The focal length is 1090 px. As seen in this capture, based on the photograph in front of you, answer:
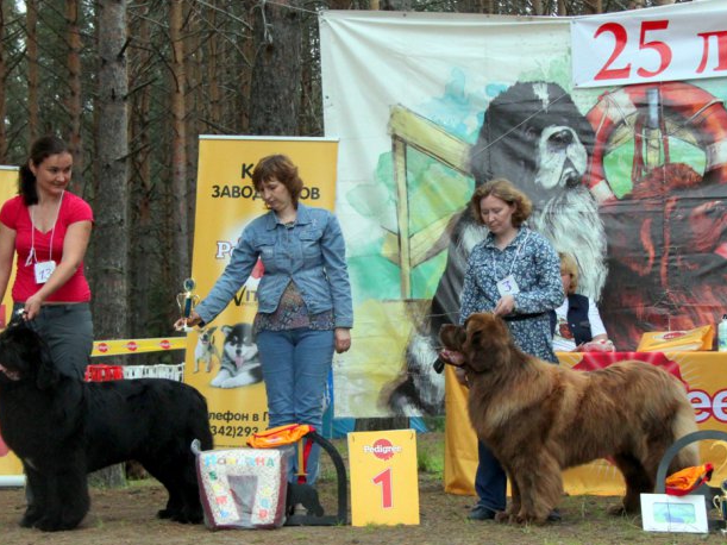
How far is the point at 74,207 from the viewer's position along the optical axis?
5145 millimetres

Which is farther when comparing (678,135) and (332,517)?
(678,135)

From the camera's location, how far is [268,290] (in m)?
5.40

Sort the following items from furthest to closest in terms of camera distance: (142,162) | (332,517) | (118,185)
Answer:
(142,162), (118,185), (332,517)

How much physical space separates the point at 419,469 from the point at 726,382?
99.6 inches

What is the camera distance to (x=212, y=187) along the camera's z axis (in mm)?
7058

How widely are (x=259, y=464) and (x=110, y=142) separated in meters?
3.57

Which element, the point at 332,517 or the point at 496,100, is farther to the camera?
the point at 496,100

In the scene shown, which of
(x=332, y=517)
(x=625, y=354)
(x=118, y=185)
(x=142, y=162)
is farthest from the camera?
(x=142, y=162)

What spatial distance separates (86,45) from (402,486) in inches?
578

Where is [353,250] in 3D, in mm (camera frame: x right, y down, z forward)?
(-63, -147, 7269)

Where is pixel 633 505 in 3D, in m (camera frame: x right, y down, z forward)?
(1.37, 1.18, 5.46)

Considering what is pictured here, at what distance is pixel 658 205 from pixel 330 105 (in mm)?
2275

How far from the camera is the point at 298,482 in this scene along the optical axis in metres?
5.35

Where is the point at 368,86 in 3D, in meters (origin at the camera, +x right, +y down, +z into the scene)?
(0.03, -1.24, 7.25)

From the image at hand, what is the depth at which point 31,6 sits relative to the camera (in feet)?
53.0

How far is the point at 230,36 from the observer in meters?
20.1

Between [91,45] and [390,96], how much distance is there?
42.9 feet

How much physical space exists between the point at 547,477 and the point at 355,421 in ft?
15.8

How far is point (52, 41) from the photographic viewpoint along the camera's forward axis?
2062 centimetres

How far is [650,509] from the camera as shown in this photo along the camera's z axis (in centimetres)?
489

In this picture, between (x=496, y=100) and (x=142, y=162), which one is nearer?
(x=496, y=100)

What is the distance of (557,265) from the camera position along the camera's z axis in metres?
5.22
